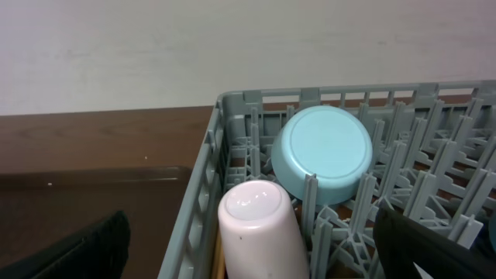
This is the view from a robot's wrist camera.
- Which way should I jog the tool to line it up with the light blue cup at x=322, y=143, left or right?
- Confirmed: right.
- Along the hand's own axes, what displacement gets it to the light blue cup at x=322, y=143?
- You'd move 8.1 cm right, 4.5 cm down and 17.0 cm forward.
